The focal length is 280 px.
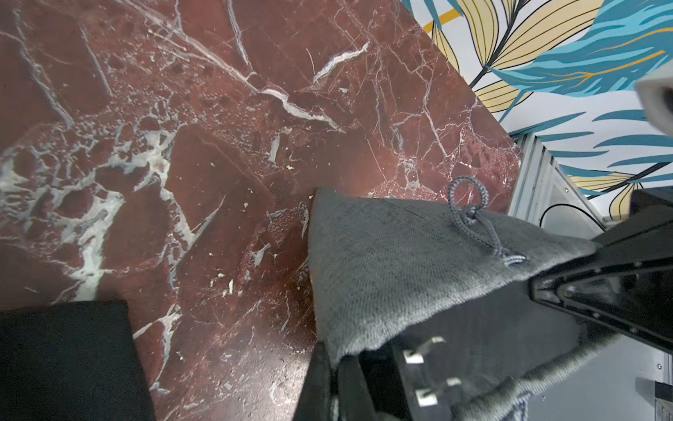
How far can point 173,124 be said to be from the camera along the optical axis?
0.270 m

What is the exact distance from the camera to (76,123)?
235 millimetres

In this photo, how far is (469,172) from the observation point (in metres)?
0.467

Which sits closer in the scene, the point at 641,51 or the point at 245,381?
the point at 245,381

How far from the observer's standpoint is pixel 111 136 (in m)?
0.245

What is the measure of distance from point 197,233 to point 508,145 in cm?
55.5

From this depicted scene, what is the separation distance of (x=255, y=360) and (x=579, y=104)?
0.649 m

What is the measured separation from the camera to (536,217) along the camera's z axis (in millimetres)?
530

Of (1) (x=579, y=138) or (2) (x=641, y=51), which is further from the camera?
(1) (x=579, y=138)

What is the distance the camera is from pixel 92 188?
234mm

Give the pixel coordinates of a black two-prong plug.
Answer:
[422,377]

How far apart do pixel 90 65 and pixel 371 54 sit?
339 mm

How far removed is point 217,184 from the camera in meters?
0.280

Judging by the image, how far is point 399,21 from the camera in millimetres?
452

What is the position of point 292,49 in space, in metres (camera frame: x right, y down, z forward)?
(-0.057, -0.196, 0.346)

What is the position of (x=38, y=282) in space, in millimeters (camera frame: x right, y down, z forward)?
(-230, 51, 212)

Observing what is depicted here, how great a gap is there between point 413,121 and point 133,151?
1.197 feet

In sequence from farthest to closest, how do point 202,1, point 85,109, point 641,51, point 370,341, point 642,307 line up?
point 641,51 > point 202,1 > point 85,109 > point 642,307 > point 370,341
